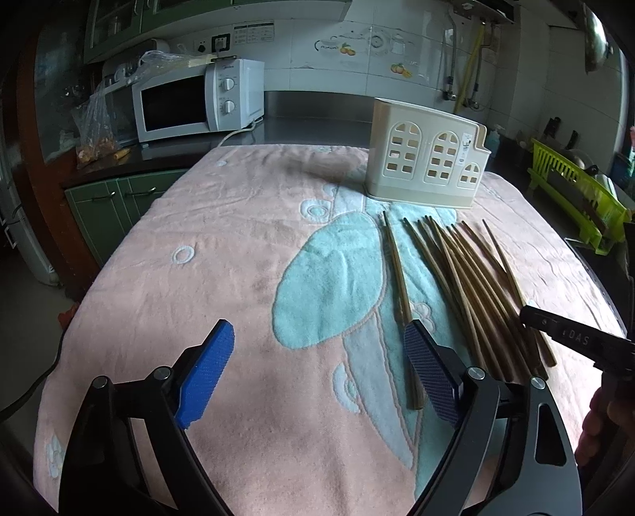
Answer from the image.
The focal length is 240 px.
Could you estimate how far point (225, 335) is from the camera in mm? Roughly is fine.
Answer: ~104 mm.
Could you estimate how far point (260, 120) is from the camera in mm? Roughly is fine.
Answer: ~843 mm.
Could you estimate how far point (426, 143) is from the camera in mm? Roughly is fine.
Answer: ~285 mm.
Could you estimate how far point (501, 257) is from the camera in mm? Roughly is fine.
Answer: ~254 mm.
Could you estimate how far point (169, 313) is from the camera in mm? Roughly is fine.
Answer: ~178 mm.
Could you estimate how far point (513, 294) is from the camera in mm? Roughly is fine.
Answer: ~217 mm.
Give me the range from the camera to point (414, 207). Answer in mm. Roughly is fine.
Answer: ~335 mm.
